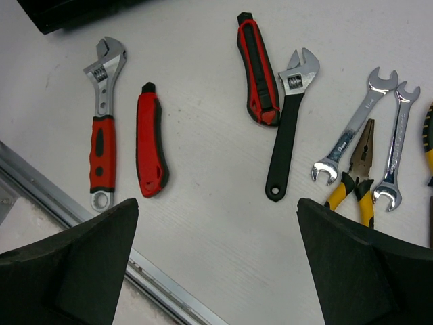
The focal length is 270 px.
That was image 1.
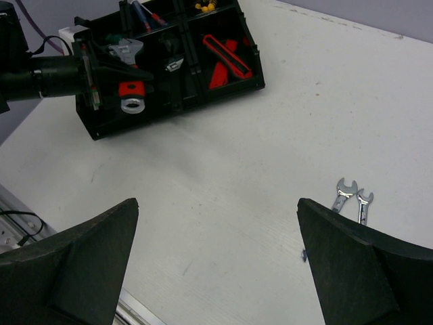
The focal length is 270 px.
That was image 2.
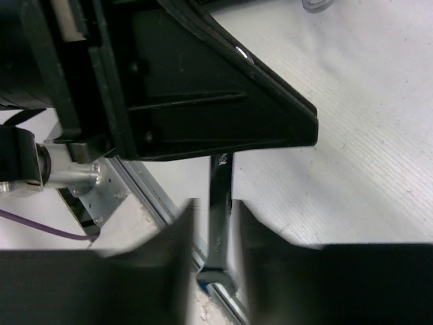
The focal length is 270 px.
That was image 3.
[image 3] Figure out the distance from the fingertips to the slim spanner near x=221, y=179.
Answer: about 1.0 inches
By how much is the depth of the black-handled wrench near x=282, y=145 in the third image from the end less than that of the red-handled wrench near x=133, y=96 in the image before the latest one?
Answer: 1.9 inches
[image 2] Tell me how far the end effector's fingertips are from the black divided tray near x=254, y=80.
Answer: about 16.0 inches
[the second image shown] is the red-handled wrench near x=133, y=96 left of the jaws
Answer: yes
